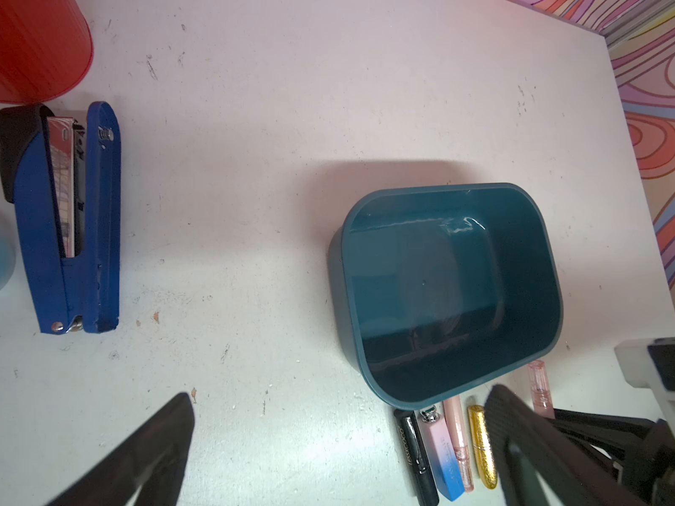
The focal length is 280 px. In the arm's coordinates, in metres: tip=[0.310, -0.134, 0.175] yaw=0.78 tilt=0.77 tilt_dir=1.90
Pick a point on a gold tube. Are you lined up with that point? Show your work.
Gold tube: at (486, 477)
Spot straight below the gripper: (254, 352)
Error right in the picture ≈ 0.238 m
Error up in the picture ≈ -0.127 m
Picture right, in the arm's axes = (cos(yaw), sin(yaw)) = (cos(0.78), sin(0.78)) = (0.711, 0.703)
Picture up, in the arm's axes = (-sin(yaw), cos(yaw)) = (-0.703, 0.711)
Move = error right × picture right + error up × picture up = 0.238 × (0.711, 0.703) + (-0.127) × (-0.703, 0.711) = (0.258, 0.077) m
New position = tip + move = (0.310, -0.134) + (0.258, 0.077) = (0.568, -0.057) m
Distance to move = √(0.258² + 0.077²) = 0.269 m
Lined up (within 0.02 m)? 0.269 ≥ 0.02, so no
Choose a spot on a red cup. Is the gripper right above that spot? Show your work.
Red cup: at (11, 51)
Spot straight below the gripper: (254, 352)
Error right in the picture ≈ -0.163 m
Error up in the picture ≈ 0.178 m
Picture right, in the arm's axes = (cos(yaw), sin(yaw)) = (cos(0.78), sin(0.78)) = (0.711, 0.703)
Picture up, in the arm's axes = (-sin(yaw), cos(yaw)) = (-0.703, 0.711)
Move = error right × picture right + error up × picture up = -0.163 × (0.711, 0.703) + 0.178 × (-0.703, 0.711) = (-0.241, 0.012) m
New position = tip + move = (0.310, -0.134) + (-0.241, 0.012) = (0.069, -0.122) m
Distance to move = √((-0.241)² + 0.012²) = 0.241 m
Lined up (within 0.02 m)? 0.241 ≥ 0.02, so no
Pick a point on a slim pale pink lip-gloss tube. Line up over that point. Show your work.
Slim pale pink lip-gloss tube: at (452, 408)
Spot straight below the gripper: (254, 352)
Error right in the picture ≈ 0.199 m
Error up in the picture ≈ -0.060 m
Picture right, in the arm's axes = (cos(yaw), sin(yaw)) = (cos(0.78), sin(0.78)) = (0.711, 0.703)
Picture up, in the arm's axes = (-sin(yaw), cos(yaw)) = (-0.703, 0.711)
Move = error right × picture right + error up × picture up = 0.199 × (0.711, 0.703) + (-0.060) × (-0.703, 0.711) = (0.184, 0.097) m
New position = tip + move = (0.310, -0.134) + (0.184, 0.097) = (0.494, -0.037) m
Distance to move = √(0.184² + 0.097²) = 0.208 m
Lined up to begin with (within 0.02 m)? 0.208 ≥ 0.02, so no
